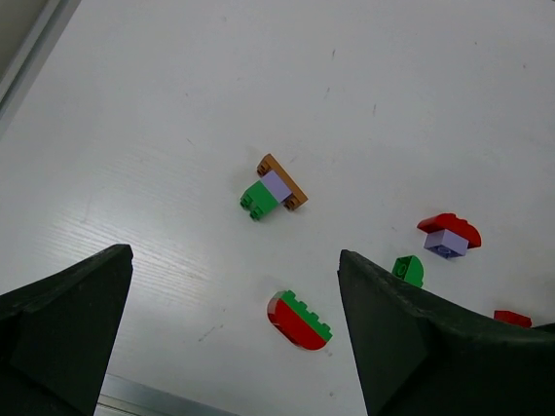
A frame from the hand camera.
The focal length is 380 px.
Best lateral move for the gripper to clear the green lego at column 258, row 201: left.
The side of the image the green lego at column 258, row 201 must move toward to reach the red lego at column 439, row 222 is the right.
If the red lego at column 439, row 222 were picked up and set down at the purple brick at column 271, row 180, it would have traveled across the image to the left.
